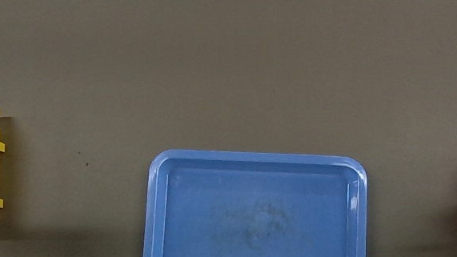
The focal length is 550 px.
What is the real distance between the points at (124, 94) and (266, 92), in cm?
22.8
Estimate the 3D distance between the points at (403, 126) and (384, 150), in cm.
5.1
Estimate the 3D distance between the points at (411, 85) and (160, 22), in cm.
41.9
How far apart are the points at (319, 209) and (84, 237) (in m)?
0.37
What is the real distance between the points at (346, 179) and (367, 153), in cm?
6.0
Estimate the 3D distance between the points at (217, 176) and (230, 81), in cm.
15.7
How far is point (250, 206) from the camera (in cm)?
85.4
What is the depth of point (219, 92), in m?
0.88
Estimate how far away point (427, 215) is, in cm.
85.3
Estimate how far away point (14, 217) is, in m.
0.85
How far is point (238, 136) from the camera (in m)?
0.88
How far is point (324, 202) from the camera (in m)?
0.86
